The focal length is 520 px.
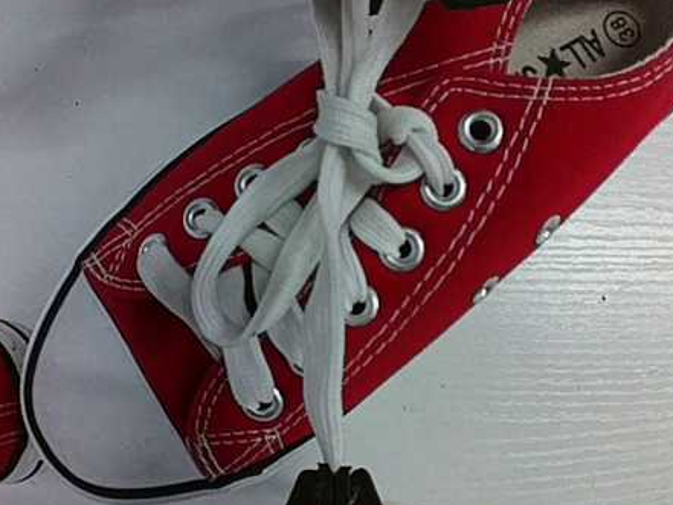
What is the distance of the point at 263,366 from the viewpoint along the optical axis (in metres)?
0.11

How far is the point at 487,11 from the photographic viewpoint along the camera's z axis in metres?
0.11

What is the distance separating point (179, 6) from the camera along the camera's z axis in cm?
17.9

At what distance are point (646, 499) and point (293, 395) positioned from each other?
12.7 centimetres

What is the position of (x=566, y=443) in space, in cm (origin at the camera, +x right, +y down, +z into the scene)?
(7.3, 6.1, 14.7)

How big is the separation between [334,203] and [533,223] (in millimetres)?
43

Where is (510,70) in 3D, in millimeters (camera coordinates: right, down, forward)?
(52, -53, 142)

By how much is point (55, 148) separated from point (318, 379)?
5.91 inches

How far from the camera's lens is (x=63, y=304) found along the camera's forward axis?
13.1 centimetres

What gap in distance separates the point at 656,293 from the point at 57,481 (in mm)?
225

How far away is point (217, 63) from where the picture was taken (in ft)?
0.57

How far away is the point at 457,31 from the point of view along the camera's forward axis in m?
0.11

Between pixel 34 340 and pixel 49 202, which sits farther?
pixel 49 202

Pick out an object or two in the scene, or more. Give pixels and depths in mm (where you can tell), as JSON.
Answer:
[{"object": "white table", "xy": [658, 417], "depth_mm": 143}, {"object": "white lace", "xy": [325, 386]}]

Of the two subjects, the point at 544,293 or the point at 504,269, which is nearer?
the point at 504,269

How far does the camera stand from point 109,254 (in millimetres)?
130

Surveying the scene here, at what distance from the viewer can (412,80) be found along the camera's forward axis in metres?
0.11

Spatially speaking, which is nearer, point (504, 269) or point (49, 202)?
point (504, 269)
